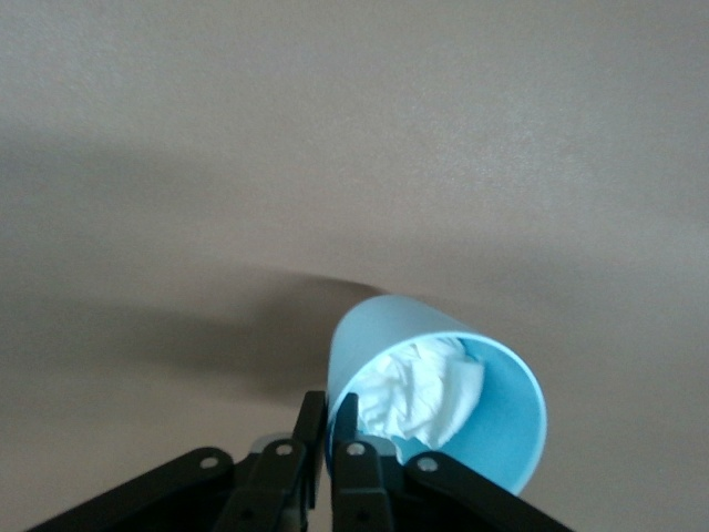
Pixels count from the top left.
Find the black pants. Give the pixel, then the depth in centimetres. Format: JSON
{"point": null, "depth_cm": null}
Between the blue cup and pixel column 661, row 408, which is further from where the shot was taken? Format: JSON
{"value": "pixel column 661, row 408"}
